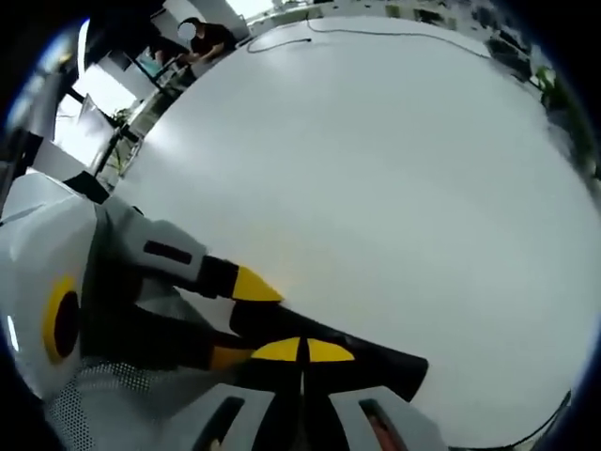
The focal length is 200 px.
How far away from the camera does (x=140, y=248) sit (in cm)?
7.2

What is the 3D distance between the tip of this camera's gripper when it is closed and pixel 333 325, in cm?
1.3

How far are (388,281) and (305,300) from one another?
0.202 ft

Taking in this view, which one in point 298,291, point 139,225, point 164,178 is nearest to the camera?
point 139,225

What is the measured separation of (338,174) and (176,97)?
2.117m

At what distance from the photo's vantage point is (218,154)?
9.25 inches

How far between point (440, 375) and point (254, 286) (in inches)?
5.87

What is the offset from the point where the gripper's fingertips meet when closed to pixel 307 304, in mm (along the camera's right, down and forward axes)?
(-6, -10, 14)

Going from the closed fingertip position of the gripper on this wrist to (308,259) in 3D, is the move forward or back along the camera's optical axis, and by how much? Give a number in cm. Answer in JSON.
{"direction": "forward", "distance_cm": 2.4}

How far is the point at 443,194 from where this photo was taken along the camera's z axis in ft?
0.425

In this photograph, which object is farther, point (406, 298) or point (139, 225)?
point (406, 298)

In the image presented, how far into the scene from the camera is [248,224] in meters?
0.180

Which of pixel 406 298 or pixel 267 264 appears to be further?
pixel 267 264

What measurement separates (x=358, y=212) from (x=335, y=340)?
95 millimetres

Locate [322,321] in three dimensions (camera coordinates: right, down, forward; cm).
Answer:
(1.5, 5.6, 13.4)

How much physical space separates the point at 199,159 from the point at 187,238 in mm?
224

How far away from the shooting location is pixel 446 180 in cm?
13.1

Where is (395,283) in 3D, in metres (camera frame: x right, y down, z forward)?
(0.066, 0.028, 0.126)

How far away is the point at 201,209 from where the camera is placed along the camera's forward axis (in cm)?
21.0

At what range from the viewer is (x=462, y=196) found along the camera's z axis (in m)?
0.123

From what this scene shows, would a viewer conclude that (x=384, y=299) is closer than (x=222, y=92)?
Yes

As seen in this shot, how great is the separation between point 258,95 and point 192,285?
12.67 inches

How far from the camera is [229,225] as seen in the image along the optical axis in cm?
18.7

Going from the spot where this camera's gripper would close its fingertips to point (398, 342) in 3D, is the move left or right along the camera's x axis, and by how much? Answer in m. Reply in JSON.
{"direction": "right", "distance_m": 0.056}

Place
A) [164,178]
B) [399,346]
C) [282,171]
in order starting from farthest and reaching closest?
[164,178] > [282,171] > [399,346]

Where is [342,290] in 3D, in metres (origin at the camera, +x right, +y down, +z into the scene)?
(0.029, 0.034, 0.137)

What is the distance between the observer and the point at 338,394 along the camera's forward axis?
0.051m
